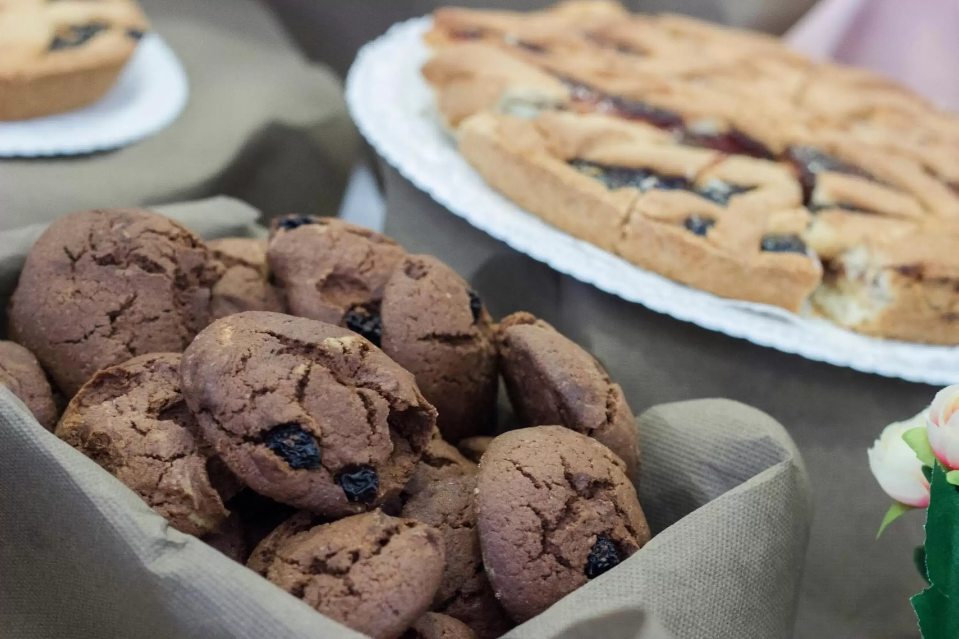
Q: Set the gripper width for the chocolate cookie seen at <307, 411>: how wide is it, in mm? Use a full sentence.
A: Measured across, the chocolate cookie seen at <307, 411> comes to 63 millimetres.
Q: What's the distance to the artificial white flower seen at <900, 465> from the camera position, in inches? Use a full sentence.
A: Relative to the camera, the artificial white flower seen at <900, 465> sits at a depth of 12.2 inches.
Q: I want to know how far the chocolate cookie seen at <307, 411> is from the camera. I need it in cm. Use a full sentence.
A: In this image, the depth of the chocolate cookie seen at <307, 411> is roughly 28.8 centimetres.
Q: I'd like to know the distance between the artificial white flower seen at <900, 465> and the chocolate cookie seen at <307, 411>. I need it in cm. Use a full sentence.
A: The distance separating the artificial white flower seen at <900, 465> and the chocolate cookie seen at <307, 411> is roughly 15.5 centimetres.
